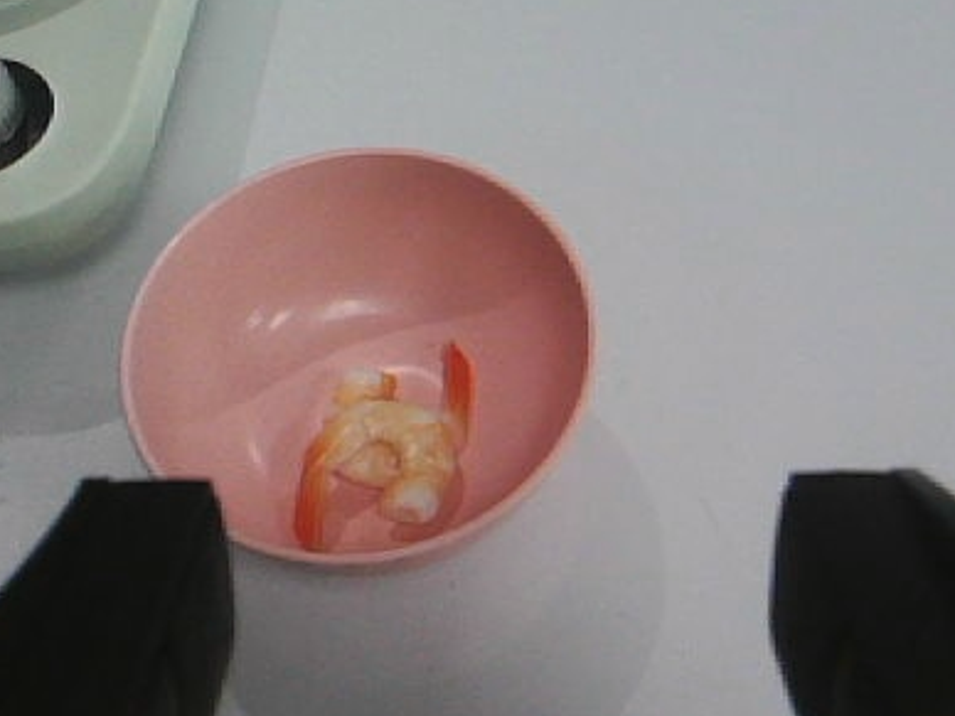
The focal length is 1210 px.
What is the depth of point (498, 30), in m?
0.493
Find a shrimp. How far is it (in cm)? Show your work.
Pixel: (387, 444)
Edge pixels: (324, 427), (455, 471)
Size in the image = sqrt((455 - 324)**2 + (471 - 427)**2) = 138 px
Real size ~ 4.3 cm
Depth = focal length * real size / size in the image = 1210 * 4.3 / 138 = 37.7 cm
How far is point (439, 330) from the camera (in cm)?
39.7
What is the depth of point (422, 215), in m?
0.390
